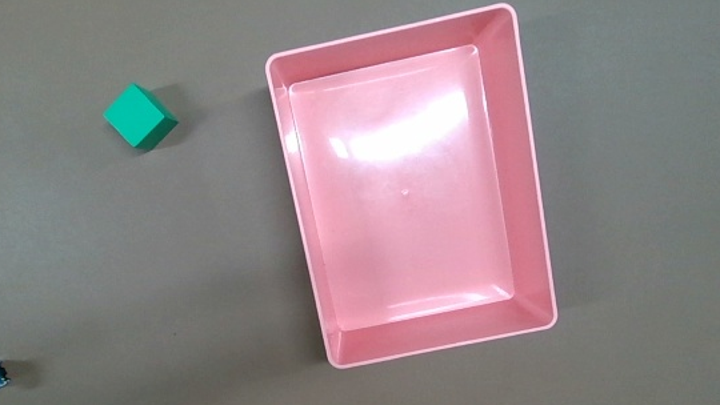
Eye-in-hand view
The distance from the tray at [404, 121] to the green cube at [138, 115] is 11.6 inches.
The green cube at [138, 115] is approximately 2.4 inches in width.
